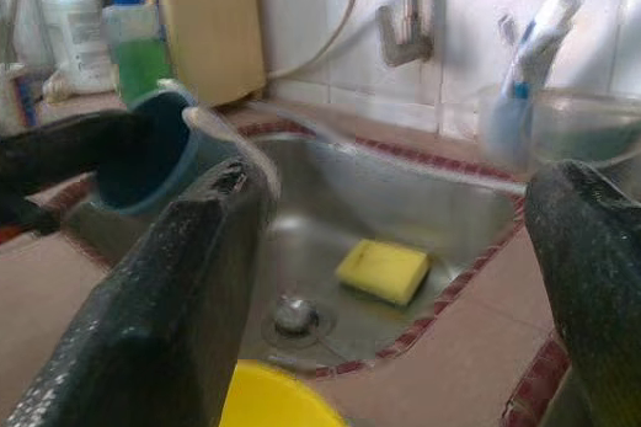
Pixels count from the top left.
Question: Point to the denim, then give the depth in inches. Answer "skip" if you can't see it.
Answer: skip

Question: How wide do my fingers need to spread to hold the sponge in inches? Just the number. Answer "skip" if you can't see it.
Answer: 2.8

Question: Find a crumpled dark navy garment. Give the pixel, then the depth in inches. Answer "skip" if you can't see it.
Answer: skip

